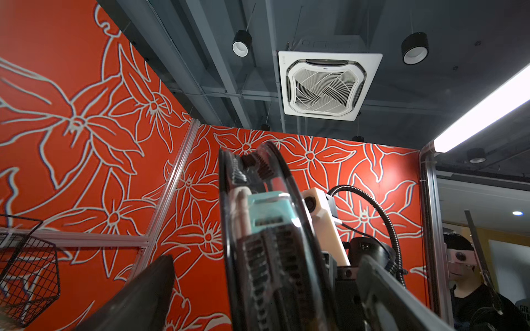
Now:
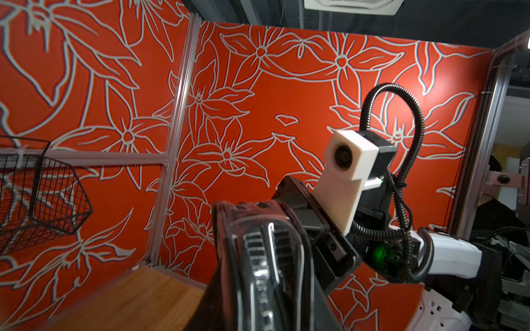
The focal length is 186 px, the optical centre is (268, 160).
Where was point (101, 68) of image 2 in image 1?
[110, 158]
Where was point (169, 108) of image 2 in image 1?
[160, 191]
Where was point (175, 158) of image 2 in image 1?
[154, 240]
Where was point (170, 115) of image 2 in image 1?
[158, 197]
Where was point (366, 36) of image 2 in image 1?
[326, 139]
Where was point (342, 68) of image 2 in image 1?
[310, 160]
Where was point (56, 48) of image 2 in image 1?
[80, 144]
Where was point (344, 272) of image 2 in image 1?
moved
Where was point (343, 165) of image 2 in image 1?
moved
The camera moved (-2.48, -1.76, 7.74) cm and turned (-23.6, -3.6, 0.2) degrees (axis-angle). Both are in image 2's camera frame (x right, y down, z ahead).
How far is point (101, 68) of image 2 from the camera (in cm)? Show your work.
In image 1: (110, 158)
Lens distortion: small, but non-square pixels can throw off triangulation
Depth by eye ≈ 48.1 cm
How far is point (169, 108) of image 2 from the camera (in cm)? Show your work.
In image 1: (160, 191)
Lens distortion: small
Without the rotation = (160, 191) rotated by (23.6, 3.6, -0.2) degrees = (174, 114)
Disparity in y = 114 - 108 = 6 px, too small to triangulate
Depth by eye ≈ 73.3 cm
